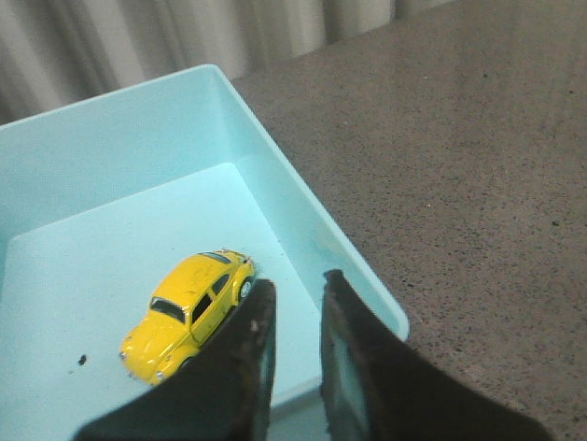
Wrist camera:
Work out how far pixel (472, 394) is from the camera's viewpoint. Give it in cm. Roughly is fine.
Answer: 6 centimetres.
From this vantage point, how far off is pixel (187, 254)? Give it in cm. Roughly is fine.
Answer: 37 centimetres.
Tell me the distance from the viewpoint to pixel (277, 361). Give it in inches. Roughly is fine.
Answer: 12 inches.
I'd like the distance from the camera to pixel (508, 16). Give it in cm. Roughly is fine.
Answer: 62 centimetres.
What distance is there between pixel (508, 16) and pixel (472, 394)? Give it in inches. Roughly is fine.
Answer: 27 inches.
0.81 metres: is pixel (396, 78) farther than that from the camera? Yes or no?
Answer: No.
